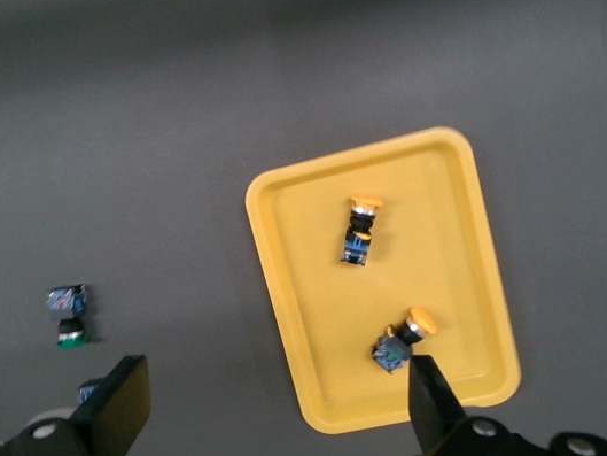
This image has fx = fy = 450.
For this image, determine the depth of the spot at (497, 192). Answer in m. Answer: 0.526
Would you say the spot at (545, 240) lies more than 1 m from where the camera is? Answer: nope
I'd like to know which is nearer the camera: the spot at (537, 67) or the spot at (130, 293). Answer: spot at (537, 67)
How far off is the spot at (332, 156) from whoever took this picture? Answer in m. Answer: 0.517
